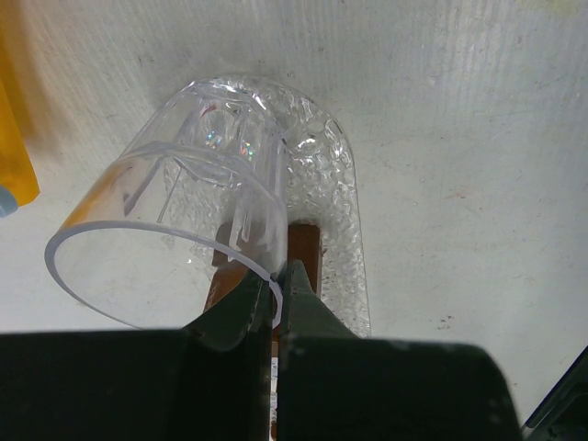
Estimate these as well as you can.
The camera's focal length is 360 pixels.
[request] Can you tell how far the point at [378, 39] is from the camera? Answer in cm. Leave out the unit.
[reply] 15.1
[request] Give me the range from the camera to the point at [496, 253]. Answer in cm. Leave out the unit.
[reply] 23.4
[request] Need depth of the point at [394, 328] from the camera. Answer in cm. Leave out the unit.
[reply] 31.3
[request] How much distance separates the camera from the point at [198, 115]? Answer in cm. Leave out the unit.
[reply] 15.4
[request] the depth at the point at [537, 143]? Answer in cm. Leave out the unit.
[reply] 17.7
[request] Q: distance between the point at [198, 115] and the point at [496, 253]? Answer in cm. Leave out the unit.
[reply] 20.2
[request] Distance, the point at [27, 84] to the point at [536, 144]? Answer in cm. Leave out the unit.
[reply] 25.9
